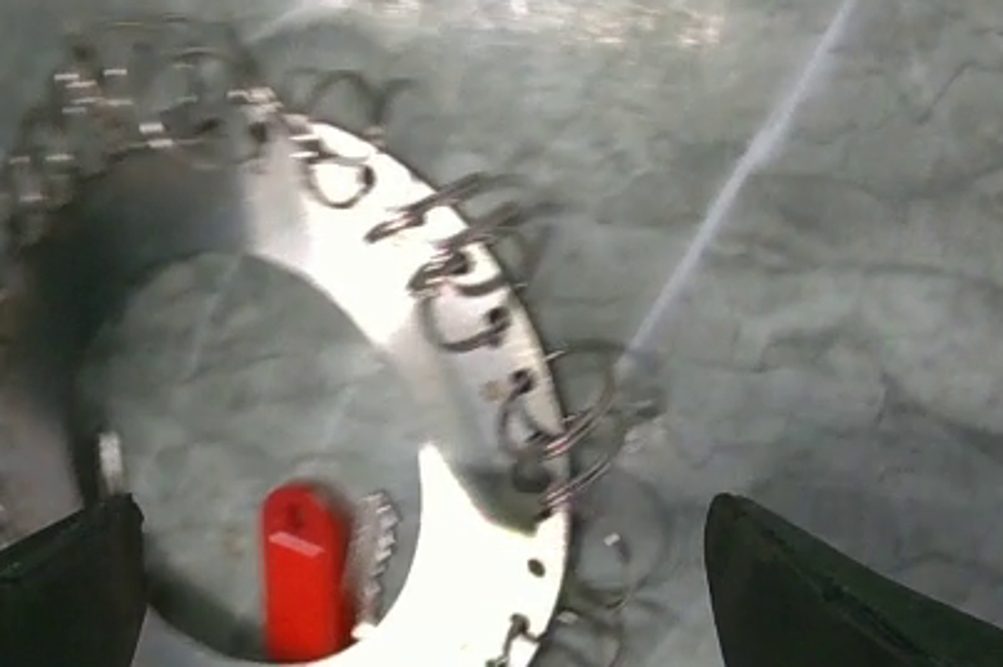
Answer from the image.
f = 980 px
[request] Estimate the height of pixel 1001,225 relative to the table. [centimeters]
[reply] Its height is 0.0cm.
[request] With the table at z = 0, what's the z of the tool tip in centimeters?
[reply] The drop is 3.2cm.
